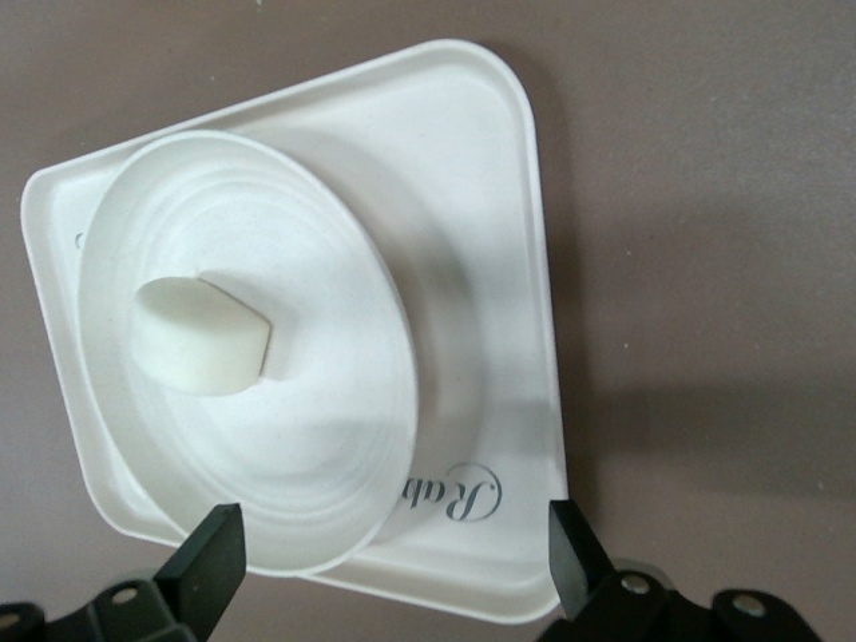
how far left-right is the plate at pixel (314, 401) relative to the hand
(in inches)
Relative to the jaws, the side-to-side position of the plate at pixel (314, 401) is 1.6 in left.
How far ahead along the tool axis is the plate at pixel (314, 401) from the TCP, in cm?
The gripper's remaining advance to be level with the plate at pixel (314, 401) is 7.7 cm.
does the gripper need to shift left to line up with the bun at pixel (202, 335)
Yep
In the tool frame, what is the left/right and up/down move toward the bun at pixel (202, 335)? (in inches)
To line the gripper up with the bun at pixel (202, 335) in its own frame, it should move 3.2 in left and 1.9 in up.
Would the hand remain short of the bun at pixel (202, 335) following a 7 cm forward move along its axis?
Nope
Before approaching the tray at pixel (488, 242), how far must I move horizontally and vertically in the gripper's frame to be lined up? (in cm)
The sideways and vertical offset from the gripper's axis to the tray at pixel (488, 242) is 3.2 cm right and 8.6 cm up.
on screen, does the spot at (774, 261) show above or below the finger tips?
In the shot, the spot at (774, 261) is above the finger tips.
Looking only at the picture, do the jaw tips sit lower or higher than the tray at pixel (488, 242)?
The jaw tips are lower in the picture.
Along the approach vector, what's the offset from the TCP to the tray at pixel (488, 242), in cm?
Along where the gripper points, the separation between its tips and the tray at pixel (488, 242) is 3.5 cm.
